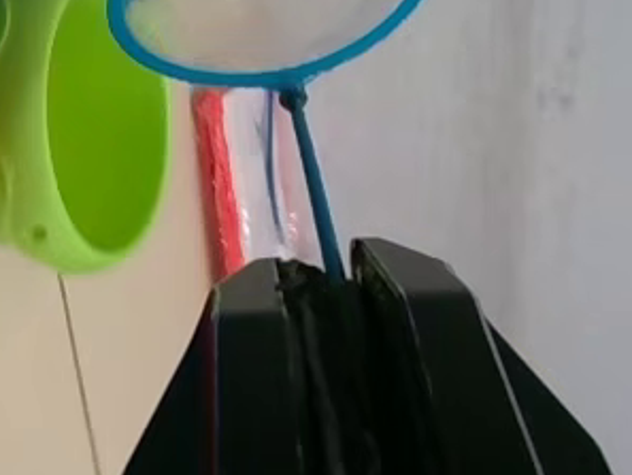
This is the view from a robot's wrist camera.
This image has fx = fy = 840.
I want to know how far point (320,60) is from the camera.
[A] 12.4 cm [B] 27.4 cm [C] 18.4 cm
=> [C] 18.4 cm
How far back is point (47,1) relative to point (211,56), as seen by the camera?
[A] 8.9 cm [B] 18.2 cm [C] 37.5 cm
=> [A] 8.9 cm
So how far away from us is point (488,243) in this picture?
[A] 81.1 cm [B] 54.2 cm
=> [A] 81.1 cm
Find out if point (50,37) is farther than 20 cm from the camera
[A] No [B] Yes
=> [B] Yes
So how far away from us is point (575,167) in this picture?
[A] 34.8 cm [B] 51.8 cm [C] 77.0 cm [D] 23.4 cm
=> [C] 77.0 cm
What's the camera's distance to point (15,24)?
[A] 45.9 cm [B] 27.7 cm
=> [B] 27.7 cm
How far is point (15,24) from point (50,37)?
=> 1.3 cm.
